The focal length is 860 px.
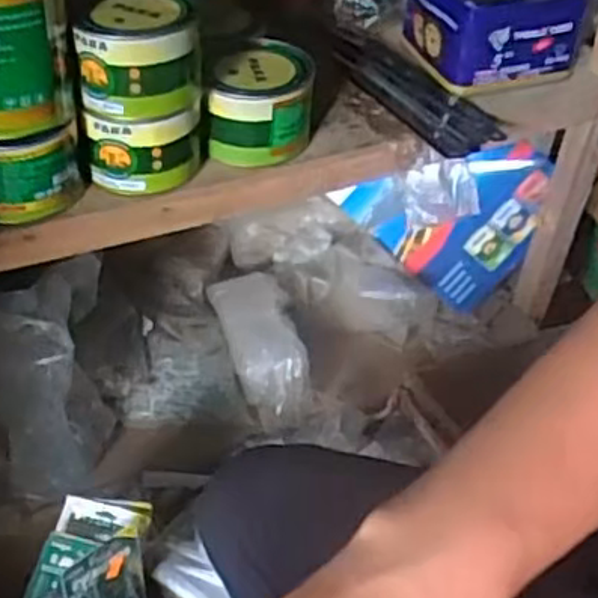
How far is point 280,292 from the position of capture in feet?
3.414

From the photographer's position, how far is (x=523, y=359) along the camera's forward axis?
1.104 metres

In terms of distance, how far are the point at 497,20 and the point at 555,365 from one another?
0.547 metres

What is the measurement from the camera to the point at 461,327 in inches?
43.99

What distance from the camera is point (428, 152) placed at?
2.653ft

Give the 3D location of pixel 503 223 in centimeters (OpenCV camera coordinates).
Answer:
(24.8, -9.3, 110.1)

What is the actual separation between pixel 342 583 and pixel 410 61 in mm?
704

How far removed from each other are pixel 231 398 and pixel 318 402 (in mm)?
100

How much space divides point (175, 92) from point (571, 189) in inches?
20.77

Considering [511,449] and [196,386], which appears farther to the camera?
[196,386]

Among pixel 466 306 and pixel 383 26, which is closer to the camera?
pixel 383 26

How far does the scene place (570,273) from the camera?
117.2 cm

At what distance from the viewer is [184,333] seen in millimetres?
1008

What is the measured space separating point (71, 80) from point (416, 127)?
0.331m

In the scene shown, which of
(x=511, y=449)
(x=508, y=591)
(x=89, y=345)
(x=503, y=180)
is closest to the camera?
(x=508, y=591)

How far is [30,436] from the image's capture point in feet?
2.743

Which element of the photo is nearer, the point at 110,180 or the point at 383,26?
the point at 110,180

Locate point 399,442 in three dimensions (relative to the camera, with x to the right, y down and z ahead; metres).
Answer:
(0.114, 0.166, 1.028)

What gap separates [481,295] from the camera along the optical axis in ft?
3.661

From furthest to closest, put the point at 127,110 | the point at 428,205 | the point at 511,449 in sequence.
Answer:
the point at 428,205, the point at 127,110, the point at 511,449

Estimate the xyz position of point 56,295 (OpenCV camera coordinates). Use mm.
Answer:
(-242, -3, 839)

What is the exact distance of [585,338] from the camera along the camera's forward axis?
0.358m

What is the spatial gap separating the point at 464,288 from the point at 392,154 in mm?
346
